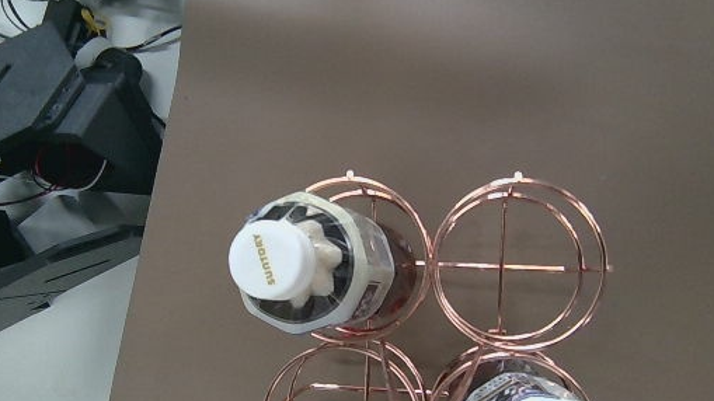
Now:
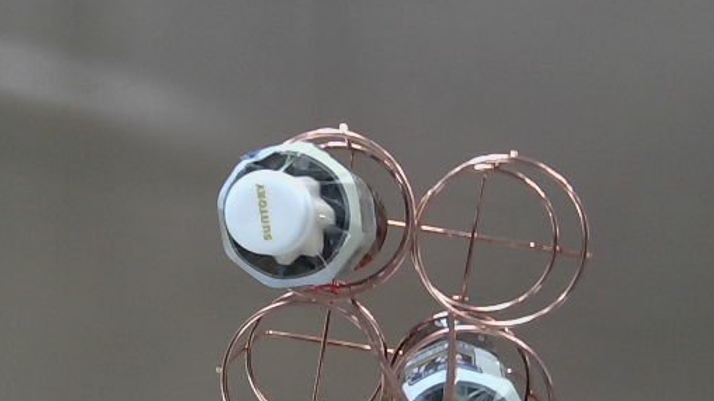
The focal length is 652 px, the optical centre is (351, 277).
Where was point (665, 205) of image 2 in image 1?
out of view
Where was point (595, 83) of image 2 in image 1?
out of view
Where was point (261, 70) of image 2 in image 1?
out of view
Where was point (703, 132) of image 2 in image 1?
out of view
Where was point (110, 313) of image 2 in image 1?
hidden
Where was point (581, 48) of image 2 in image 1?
out of view
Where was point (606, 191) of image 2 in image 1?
out of view
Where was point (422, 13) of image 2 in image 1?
out of view
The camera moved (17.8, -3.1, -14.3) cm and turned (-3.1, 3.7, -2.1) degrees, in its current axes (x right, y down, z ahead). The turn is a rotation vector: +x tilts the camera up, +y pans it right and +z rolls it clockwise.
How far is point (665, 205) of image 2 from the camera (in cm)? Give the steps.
In image 1: out of view, so can't triangulate
Depth: about 56.9 cm
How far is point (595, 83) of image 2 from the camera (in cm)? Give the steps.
In image 1: out of view, so can't triangulate
Depth: about 56.4 cm
